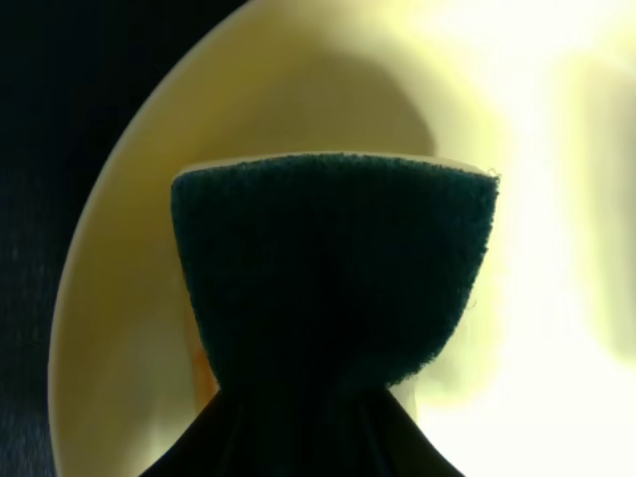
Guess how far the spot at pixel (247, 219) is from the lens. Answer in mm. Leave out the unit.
79
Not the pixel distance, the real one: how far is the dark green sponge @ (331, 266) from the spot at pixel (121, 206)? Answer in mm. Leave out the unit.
46
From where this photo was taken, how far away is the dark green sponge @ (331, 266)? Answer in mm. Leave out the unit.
82
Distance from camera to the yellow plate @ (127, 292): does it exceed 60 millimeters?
yes
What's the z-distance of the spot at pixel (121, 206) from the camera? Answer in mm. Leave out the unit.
89
